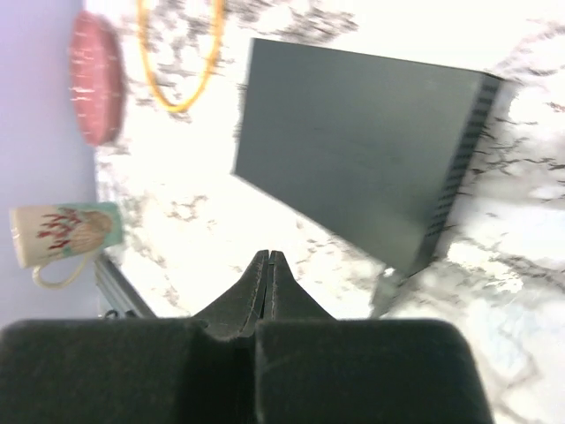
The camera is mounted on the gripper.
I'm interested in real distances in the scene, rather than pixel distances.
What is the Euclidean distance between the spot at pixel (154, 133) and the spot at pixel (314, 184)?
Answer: 29.1 cm
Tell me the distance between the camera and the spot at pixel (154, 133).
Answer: 42.5 cm
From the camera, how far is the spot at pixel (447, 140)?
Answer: 15.0 cm
